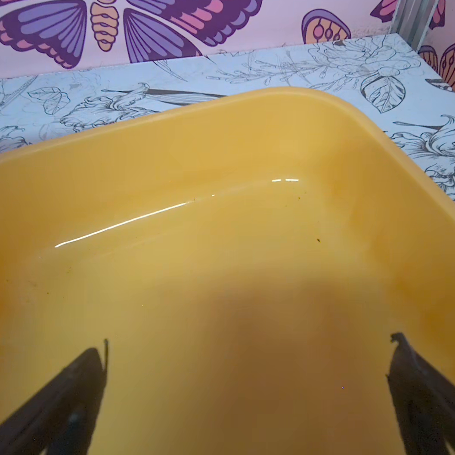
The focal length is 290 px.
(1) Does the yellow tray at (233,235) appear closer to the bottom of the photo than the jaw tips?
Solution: No
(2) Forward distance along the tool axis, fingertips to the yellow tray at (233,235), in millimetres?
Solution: Roughly 110 mm
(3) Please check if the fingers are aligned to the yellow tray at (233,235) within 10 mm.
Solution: No
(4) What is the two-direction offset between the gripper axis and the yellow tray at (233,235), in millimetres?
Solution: Left: 9 mm / down: 25 mm
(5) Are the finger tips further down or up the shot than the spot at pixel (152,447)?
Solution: Up
